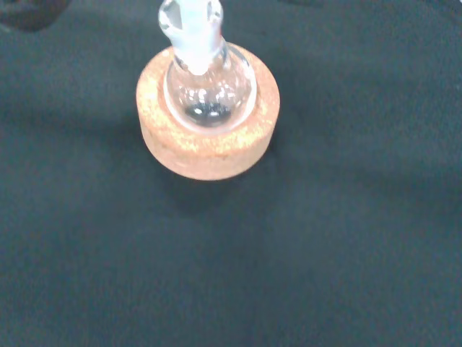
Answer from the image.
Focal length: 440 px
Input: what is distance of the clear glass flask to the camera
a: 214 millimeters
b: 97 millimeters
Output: a
